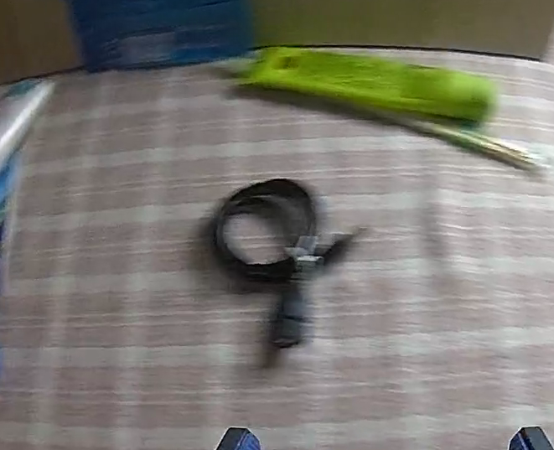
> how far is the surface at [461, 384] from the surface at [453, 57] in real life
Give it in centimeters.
22.5 cm
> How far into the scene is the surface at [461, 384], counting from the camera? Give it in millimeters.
226 mm
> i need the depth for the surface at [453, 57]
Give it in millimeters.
331 mm
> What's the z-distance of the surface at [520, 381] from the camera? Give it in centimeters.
22.3 cm
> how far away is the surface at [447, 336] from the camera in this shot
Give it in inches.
9.4 in
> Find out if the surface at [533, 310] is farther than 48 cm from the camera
no
